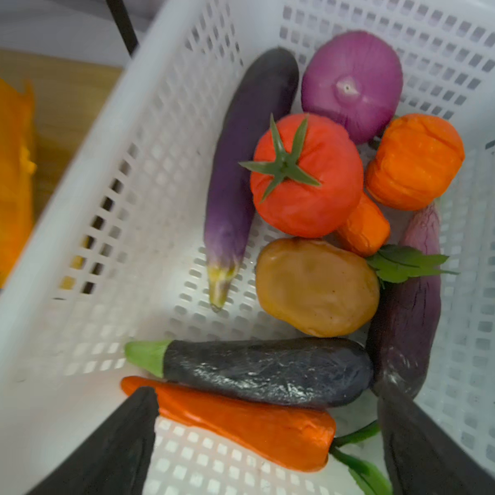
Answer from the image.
Which is farther from the robot gripper's fingertips: the long eggplant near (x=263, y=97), or the green leaf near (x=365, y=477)? long eggplant
Is the white basket near (x=107, y=282) to the right of the long eggplant or to the left of it, in the image? left
vertically in the picture, does the white basket near (x=107, y=282) go down or up to reach the long eggplant? up
